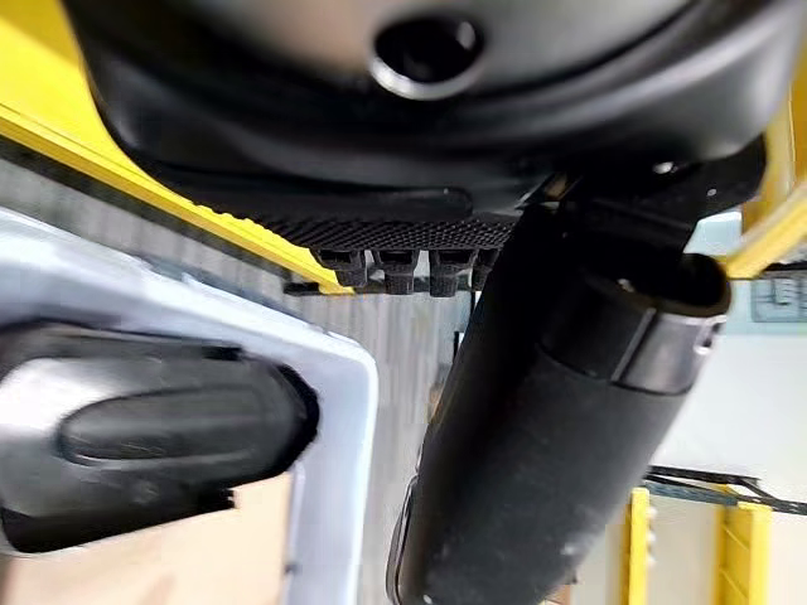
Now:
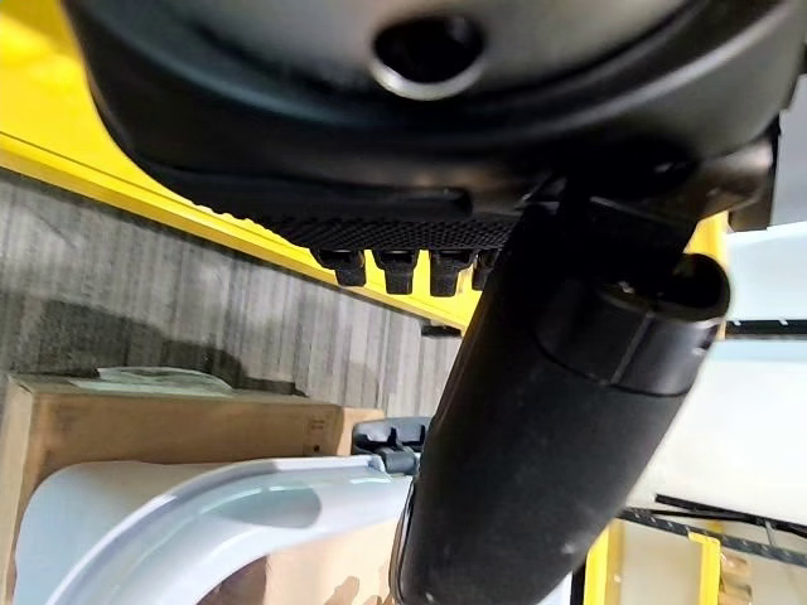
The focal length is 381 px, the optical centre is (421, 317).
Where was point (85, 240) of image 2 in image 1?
out of view
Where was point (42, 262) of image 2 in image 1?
out of view
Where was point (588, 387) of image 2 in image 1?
on the gripper
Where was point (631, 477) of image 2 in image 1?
on the gripper
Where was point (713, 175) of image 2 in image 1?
on the gripper
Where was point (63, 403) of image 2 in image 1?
out of view
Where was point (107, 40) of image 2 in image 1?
on the gripper
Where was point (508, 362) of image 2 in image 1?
on the gripper
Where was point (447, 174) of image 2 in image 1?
on the gripper
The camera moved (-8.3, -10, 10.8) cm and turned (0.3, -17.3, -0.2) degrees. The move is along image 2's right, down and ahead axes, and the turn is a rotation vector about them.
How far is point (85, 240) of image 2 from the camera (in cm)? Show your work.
Match in image 1: out of view, so can't triangulate
Depth: about 45.7 cm
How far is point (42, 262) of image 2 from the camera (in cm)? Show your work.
Match in image 1: out of view, so can't triangulate
Depth: about 42.8 cm
